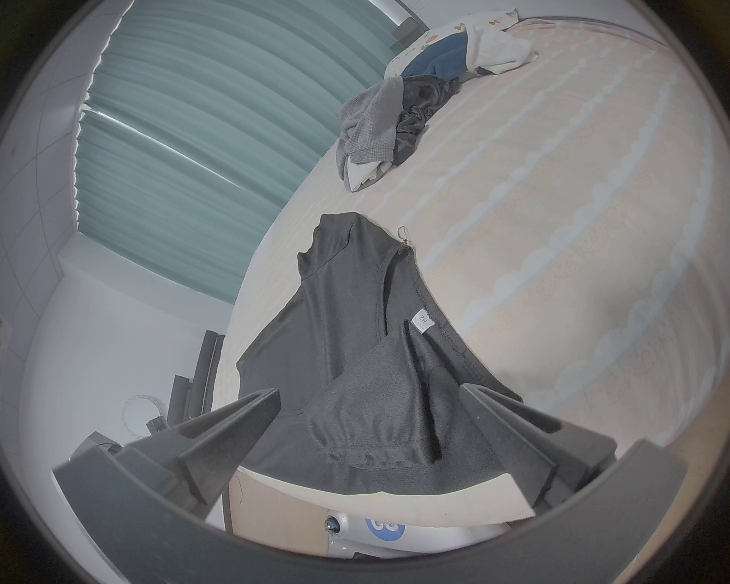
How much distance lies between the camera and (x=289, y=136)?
116.2cm

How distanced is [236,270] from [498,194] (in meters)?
2.483

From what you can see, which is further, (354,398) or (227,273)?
(227,273)

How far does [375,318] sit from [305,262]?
0.256 meters

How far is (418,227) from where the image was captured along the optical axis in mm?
218

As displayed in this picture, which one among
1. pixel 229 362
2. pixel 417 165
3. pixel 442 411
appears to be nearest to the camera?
pixel 442 411

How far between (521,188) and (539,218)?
0.039 m

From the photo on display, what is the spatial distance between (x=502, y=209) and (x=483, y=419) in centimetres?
16.9

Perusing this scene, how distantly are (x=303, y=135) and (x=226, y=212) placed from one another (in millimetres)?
987

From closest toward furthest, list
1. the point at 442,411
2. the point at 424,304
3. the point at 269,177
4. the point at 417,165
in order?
the point at 442,411 < the point at 424,304 < the point at 417,165 < the point at 269,177

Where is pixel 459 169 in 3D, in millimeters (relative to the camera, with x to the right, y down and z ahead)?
(115, -149, 202)

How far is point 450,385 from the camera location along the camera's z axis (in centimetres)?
12.6

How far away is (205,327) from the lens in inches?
78.35

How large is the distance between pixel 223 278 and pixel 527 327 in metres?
2.680

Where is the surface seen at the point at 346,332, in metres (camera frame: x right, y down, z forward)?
(-0.022, 0.049, 0.234)

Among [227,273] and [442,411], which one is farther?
[227,273]

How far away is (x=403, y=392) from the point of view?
0.150 metres

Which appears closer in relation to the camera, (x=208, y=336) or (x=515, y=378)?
(x=515, y=378)

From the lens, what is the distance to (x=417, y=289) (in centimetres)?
18.4

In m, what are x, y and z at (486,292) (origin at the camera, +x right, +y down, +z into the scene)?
(0.093, 0.000, 0.136)

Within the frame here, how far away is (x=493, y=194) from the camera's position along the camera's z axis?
0.158m

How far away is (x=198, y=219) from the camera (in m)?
1.480

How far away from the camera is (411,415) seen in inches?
5.36
